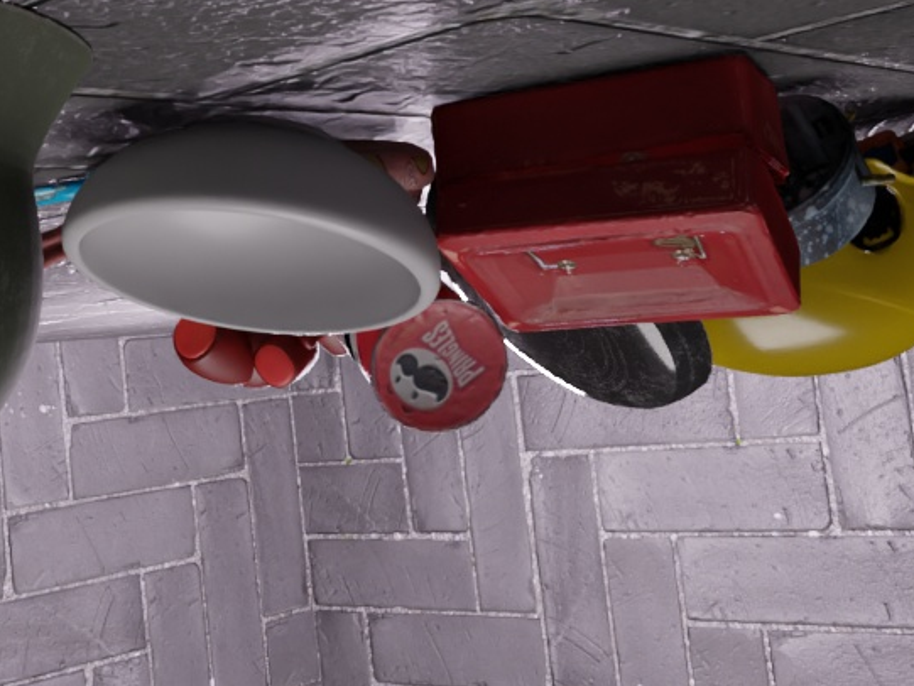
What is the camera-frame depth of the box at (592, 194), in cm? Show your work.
Opposite edges: (428, 208), (786, 208)
Real span parallel to the image plane ≈ 17.5 cm
Apparent span = 786 − 428 = 358 px
Focal length ≈ 1550 px
Distance from the camera = focal length × real span ÷ apparent span = 1550 × 17.5 ÷ 358 = 75.8 cm
